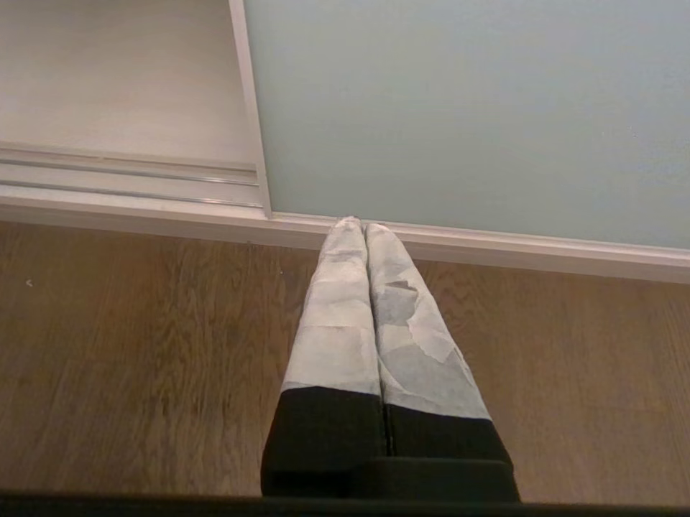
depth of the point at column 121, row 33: 89.2 cm
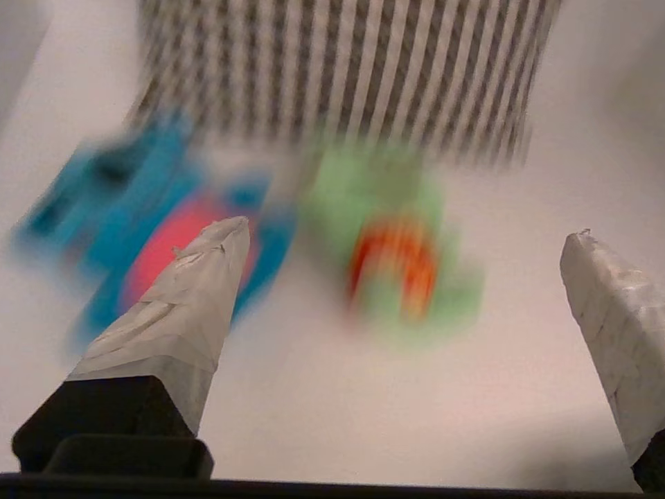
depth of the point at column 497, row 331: 38.2 cm
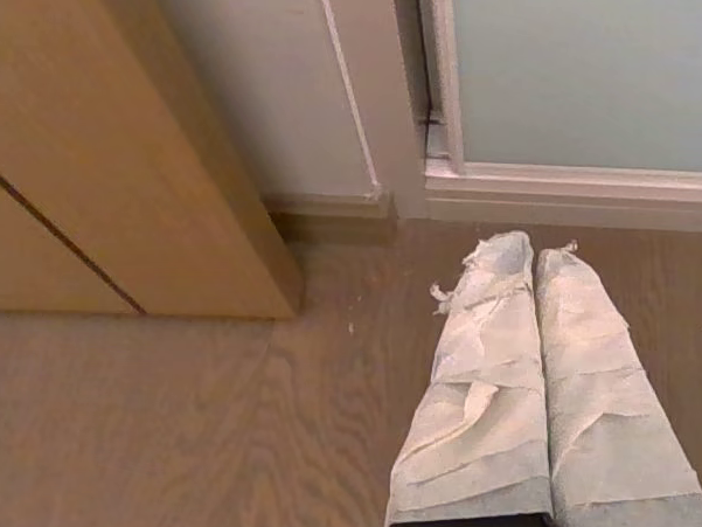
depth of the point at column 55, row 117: 49.6 cm
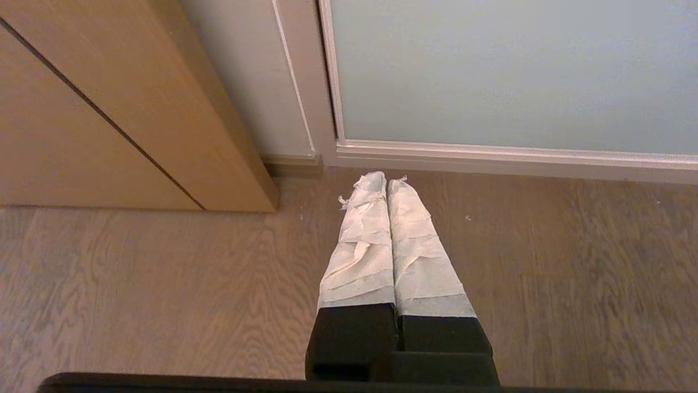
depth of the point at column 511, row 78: 56.6 cm
